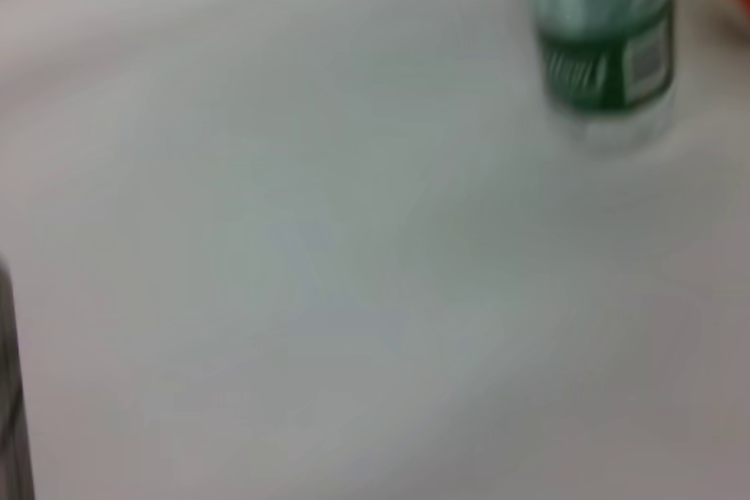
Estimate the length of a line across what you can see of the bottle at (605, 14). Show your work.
True span ~ 5.6 cm
Edges: (533, 16), (672, 14)
Apparent span = sqrt((672 - 533)**2 + (16 - 14)**2) = 139 px
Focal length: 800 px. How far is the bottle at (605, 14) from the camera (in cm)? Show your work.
Distance from the camera = focal length * true span / apparent span = 800 * 5.6 / 139 = 32.2 cm
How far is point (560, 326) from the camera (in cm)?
33.1
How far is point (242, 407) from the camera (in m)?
0.349
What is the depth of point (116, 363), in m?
0.382
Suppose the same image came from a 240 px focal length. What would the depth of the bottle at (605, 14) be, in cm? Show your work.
Distance from the camera = focal length * true span / apparent span = 240 * 5.6 / 139 = 9.7 cm
